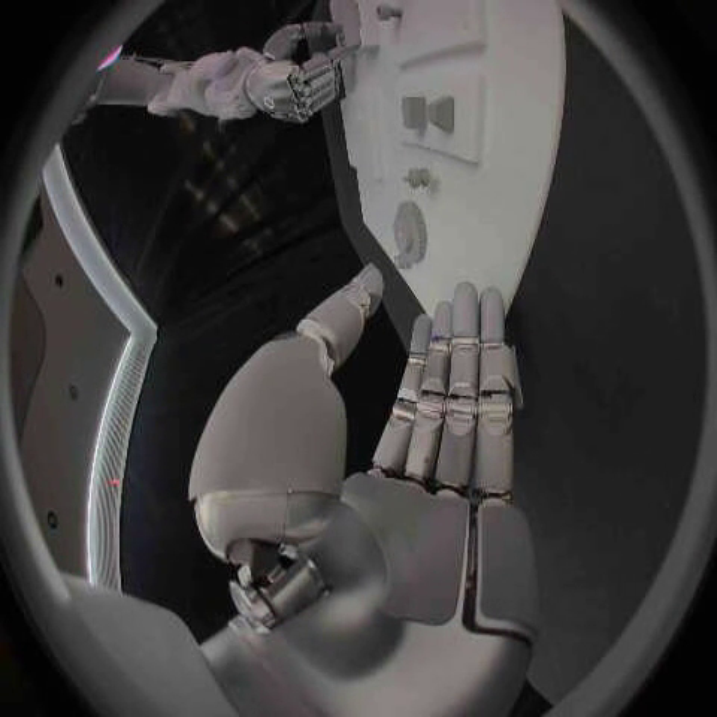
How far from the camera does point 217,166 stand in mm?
834

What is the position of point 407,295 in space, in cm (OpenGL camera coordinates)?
(7.4, 8.6, -31.9)

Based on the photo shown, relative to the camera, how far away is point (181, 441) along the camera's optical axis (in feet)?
2.335

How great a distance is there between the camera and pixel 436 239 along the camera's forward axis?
0.585 ft

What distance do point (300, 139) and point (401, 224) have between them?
4.075 ft

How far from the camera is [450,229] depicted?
15.4 cm

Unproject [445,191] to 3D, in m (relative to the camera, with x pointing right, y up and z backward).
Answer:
(0.070, 0.113, -0.139)

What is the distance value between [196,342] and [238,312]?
12.09 inches

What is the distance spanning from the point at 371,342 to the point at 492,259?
2.567ft

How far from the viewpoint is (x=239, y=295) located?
3.616 ft

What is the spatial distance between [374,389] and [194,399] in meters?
0.871

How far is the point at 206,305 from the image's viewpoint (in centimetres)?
111.4

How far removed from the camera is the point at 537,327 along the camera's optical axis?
11.0 cm

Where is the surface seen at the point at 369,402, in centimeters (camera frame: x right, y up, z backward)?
(3.1, -12.6, -77.1)

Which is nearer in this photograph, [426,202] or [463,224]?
[463,224]

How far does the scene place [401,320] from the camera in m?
0.394

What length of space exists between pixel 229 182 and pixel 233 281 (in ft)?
1.719

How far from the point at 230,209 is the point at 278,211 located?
1.057 feet

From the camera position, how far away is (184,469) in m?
0.644

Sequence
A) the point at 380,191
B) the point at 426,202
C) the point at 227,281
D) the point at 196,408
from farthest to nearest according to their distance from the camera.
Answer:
1. the point at 227,281
2. the point at 196,408
3. the point at 380,191
4. the point at 426,202

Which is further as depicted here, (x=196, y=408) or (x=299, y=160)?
(x=299, y=160)

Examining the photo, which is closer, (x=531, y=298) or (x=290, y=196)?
(x=531, y=298)

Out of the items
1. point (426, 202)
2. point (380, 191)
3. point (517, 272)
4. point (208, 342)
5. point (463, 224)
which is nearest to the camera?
point (517, 272)
